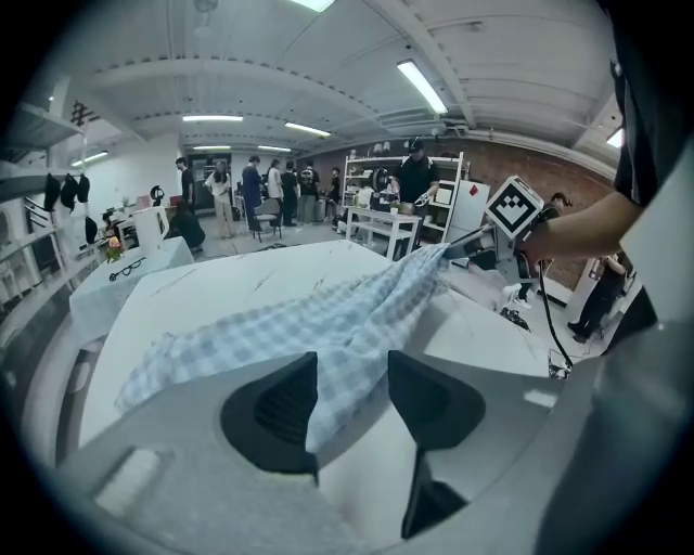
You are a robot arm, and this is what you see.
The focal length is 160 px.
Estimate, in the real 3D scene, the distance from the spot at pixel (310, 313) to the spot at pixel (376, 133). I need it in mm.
4937
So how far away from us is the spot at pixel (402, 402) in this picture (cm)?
7.5
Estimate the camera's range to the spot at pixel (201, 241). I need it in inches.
83.8
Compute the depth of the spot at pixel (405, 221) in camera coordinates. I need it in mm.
1674
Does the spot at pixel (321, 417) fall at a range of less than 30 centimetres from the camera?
yes
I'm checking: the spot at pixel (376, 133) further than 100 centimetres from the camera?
yes
